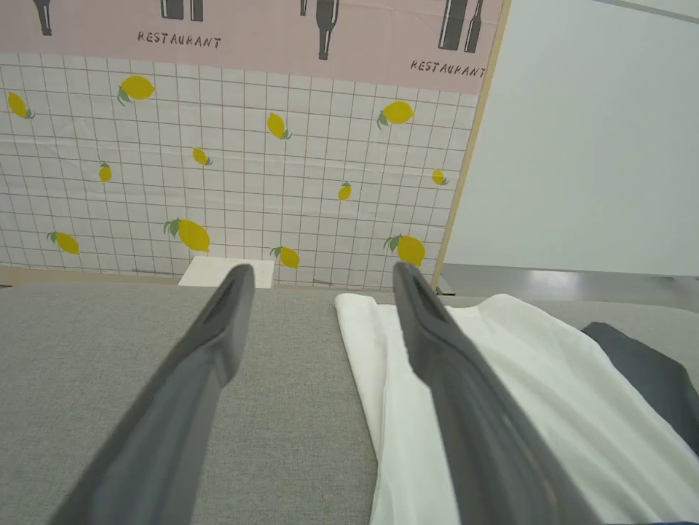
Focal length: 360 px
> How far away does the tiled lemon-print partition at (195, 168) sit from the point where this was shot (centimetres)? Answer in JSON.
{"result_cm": 85.3}
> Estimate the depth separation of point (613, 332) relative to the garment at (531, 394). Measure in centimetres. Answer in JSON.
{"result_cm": 10.9}
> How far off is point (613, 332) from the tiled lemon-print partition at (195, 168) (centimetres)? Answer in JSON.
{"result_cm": 86.7}
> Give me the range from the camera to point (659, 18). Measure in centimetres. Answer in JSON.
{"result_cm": 98.9}
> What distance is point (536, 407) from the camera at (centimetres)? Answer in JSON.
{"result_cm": 35.2}
